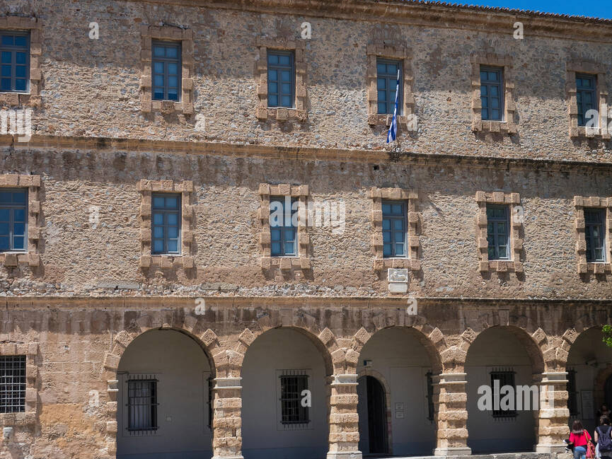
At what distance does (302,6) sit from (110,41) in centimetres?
512

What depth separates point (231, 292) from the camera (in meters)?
23.0

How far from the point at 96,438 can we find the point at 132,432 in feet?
8.78

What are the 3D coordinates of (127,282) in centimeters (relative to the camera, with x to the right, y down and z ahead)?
(-431, 128, 2233)

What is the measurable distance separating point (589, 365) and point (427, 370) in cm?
520

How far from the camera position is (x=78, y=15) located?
75.4ft

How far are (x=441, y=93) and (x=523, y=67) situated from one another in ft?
9.03

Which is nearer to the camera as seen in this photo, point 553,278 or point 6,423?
point 6,423

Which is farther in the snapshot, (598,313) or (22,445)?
(598,313)

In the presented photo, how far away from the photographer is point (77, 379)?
21.7m

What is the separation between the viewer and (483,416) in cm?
2715

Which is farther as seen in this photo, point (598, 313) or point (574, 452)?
point (598, 313)

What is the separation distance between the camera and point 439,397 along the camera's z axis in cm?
2444

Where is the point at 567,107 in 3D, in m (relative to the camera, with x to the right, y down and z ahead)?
(7.48, -3.48, 26.55)

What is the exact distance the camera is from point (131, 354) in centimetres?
2443

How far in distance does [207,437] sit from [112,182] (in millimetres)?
7350

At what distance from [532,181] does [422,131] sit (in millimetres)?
3524

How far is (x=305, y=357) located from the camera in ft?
84.9

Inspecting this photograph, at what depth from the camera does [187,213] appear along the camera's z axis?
22.9 metres

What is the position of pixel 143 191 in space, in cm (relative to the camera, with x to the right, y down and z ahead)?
(-398, -94, 2273)

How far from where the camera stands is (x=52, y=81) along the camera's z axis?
22.6m
